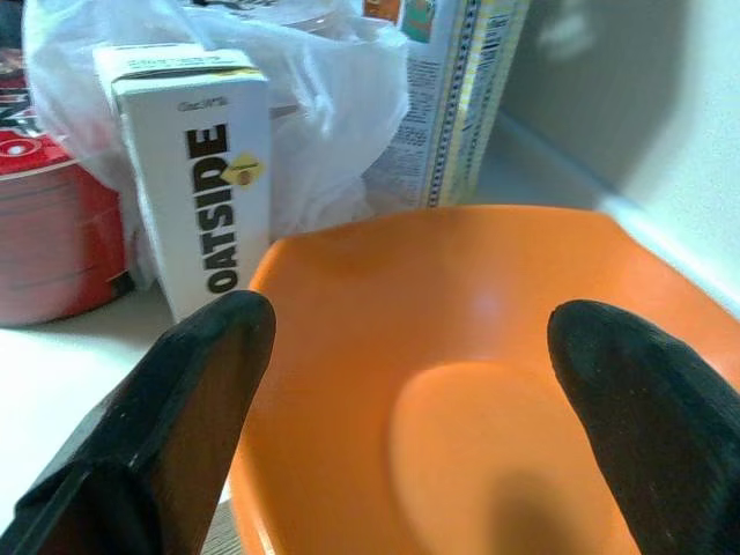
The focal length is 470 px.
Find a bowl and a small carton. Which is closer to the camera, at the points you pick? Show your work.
Bowl: pixel (412, 427), depth ≈ 18.8 cm
Small carton: pixel (191, 104), depth ≈ 14.1 cm
Compare the depths: 14.1 < 18.8
Closer to the camera: small carton
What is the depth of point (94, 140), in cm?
15.1
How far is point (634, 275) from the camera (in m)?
0.187
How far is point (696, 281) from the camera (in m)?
0.239
